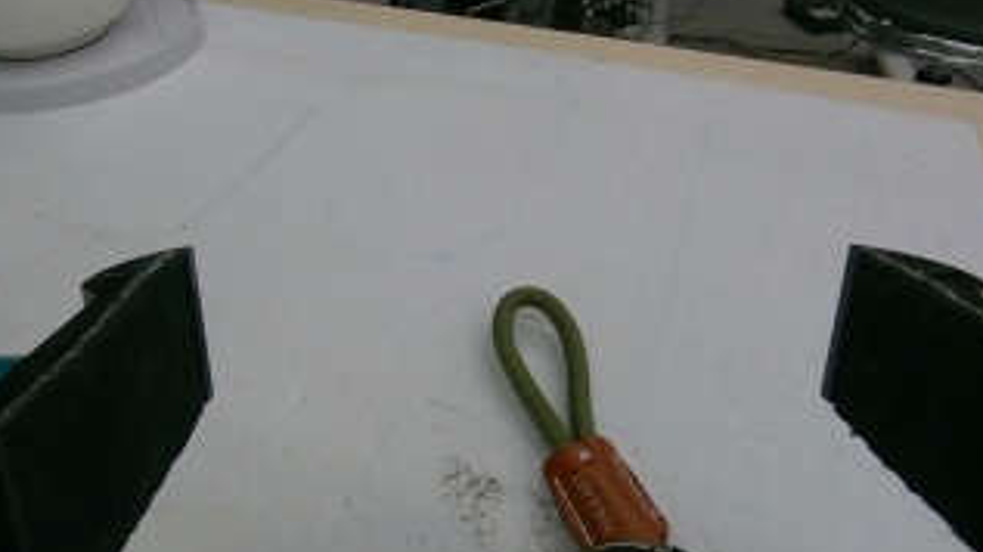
1. Need depth of the orange tag at pixel 609,513 from the camera.
about 17.9cm
2. Would you mind estimating how wide the orange tag at pixel 609,513 is?
about 2.3cm
